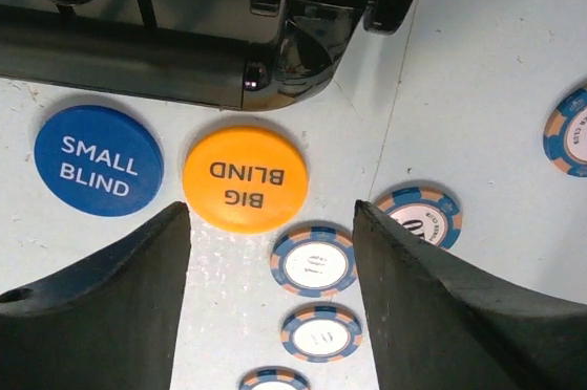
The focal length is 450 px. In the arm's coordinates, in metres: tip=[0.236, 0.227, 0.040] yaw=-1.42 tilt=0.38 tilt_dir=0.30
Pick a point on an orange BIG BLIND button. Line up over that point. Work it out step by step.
Orange BIG BLIND button: pixel (245, 177)
Where the gripper would land: (275, 170)
Offset right in the image ≈ -0.012 m
Offset up in the image ≈ -0.003 m
Image right, in the arm's axes = (cos(yaw), sin(yaw)) = (cos(-1.42), sin(-1.42)) = (0.150, -0.989)
Image up, in the arm's axes = (-sin(yaw), cos(yaw)) = (0.989, 0.150)
Move = offset right × image right + offset up × image up = -0.012 × (0.150, -0.989) + (-0.003) × (0.989, 0.150) = (-0.005, 0.011) m
Target = tip + move = (0.236, 0.227) + (-0.005, 0.011) = (0.231, 0.238) m
Distance to move = √((-0.005)² + 0.011²) = 0.012 m
Lined up before the move (within 0.02 m)? 0.012 < 0.02, so yes
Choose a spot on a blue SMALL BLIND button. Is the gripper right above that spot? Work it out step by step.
Blue SMALL BLIND button: pixel (97, 151)
Where the gripper would land: (275, 170)
Offset right in the image ≈ -0.068 m
Offset up in the image ≈ 0.008 m
Image right, in the arm's axes = (cos(yaw), sin(yaw)) = (cos(-1.42), sin(-1.42)) = (0.150, -0.989)
Image up, in the arm's axes = (-sin(yaw), cos(yaw)) = (0.989, 0.150)
Move = offset right × image right + offset up × image up = -0.068 × (0.150, -0.989) + 0.008 × (0.989, 0.150) = (-0.002, 0.068) m
Target = tip + move = (0.236, 0.227) + (-0.002, 0.068) = (0.234, 0.295) m
Distance to move = √((-0.002)² + 0.068²) = 0.068 m
Lined up (within 0.02 m)? 0.068 ≥ 0.02, so no
